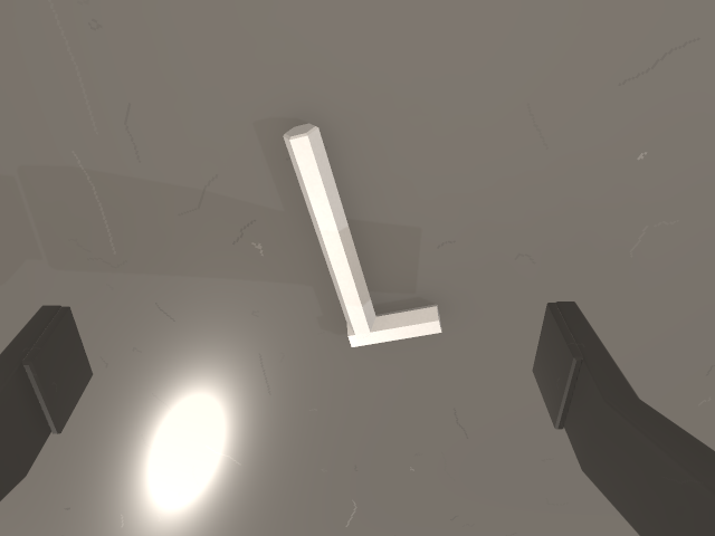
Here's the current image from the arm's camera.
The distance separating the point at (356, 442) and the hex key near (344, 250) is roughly 0.084 metres.
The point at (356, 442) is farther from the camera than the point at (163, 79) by 0.067 metres.
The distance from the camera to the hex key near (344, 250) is 0.146 metres.
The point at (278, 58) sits 0.127 metres from the camera.
